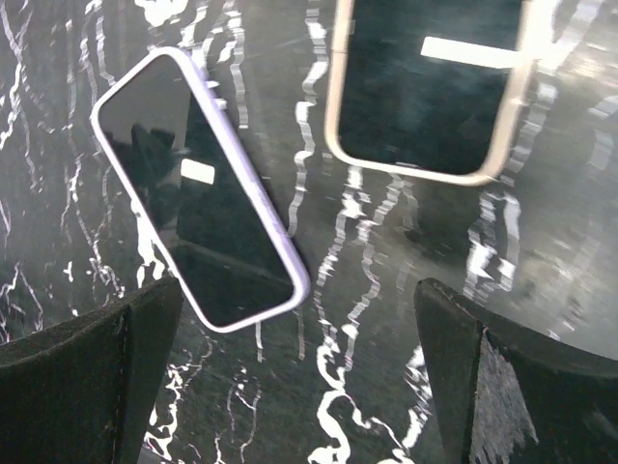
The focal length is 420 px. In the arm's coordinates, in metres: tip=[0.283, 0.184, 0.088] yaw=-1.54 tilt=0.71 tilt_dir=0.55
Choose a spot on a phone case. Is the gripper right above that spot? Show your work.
Phone case: pixel (218, 121)
Spot straight below the gripper: (356, 235)
Gap right in the image ≈ -0.072 m
Gap up in the image ≈ 0.056 m
Image right, in the arm's axes = (cos(yaw), sin(yaw)) = (cos(-1.54), sin(-1.54)) = (0.031, -1.000)
Image up, in the arm's axes = (-sin(yaw), cos(yaw)) = (1.000, 0.031)
Move = gap right * image right + gap up * image up = -0.072 * (0.031, -1.000) + 0.056 * (1.000, 0.031) = (0.054, 0.074) m
Goal = tip + move = (0.283, 0.184) + (0.054, 0.074) = (0.337, 0.258) m
Distance to move = sqrt(0.054^2 + 0.074^2) = 0.092 m
Lined up (within 0.02 m)? 0.092 >= 0.02, so no
